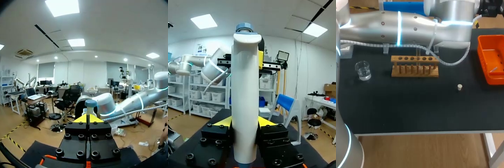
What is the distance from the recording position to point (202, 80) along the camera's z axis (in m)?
2.32

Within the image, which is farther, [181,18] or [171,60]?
[171,60]

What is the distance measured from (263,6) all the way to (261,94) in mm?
2297

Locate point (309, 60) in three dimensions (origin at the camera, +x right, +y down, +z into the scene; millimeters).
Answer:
(2002, -794, 2760)

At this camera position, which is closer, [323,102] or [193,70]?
[323,102]

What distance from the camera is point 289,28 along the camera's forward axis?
84.42 inches

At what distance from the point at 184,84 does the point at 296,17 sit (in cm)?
343.9

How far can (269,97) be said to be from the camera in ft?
8.97

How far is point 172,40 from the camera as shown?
98.88 inches

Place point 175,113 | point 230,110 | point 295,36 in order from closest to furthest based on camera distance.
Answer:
point 230,110
point 175,113
point 295,36

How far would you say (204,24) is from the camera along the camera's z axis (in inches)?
76.75

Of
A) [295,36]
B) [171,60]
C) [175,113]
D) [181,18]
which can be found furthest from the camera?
[171,60]

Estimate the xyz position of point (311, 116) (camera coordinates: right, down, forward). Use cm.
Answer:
(155.6, 83.9, 195.8)

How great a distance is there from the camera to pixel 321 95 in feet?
6.54

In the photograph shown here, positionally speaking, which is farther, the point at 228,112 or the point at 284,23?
the point at 284,23

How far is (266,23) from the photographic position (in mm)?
2079

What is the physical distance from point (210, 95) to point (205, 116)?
0.70 metres

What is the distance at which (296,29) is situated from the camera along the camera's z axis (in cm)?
211.9

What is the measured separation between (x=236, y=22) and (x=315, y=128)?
351.8 cm

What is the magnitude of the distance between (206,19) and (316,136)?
379.7 centimetres

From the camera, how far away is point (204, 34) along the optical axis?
2.54m

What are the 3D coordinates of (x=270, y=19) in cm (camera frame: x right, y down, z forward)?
(49.1, -156.3, 187.6)

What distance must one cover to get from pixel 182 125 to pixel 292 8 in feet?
11.56
